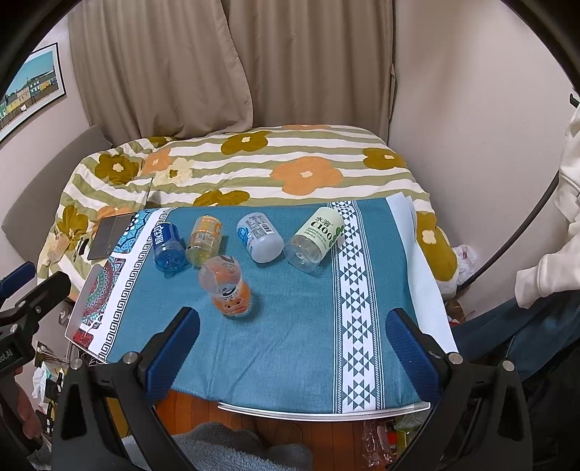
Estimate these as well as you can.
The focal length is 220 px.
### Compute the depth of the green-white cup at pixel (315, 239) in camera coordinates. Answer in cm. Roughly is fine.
Roughly 35 cm.

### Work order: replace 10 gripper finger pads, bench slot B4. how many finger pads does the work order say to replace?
It says to replace 10 finger pads.

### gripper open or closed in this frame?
It's open, with the two fingers well apart.

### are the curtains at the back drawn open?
No, they're closed.

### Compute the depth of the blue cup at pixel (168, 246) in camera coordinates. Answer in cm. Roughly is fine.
Roughly 36 cm.

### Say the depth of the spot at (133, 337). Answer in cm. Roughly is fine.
Roughly 30 cm.

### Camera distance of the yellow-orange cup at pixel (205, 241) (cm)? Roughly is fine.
Roughly 37 cm.

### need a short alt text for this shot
Wrist-camera view of several cups on a cloth-covered table beside a bed, with gripper fingers in the foreground.

